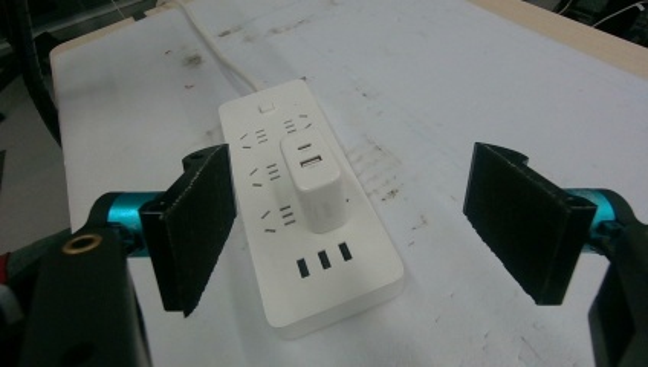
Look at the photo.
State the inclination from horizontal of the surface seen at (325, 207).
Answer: 86 degrees
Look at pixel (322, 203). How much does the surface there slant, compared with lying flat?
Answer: 87 degrees
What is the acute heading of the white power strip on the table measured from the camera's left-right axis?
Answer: 71 degrees
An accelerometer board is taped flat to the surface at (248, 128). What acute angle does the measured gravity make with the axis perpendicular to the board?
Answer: 1 degree
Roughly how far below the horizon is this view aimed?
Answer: 52 degrees
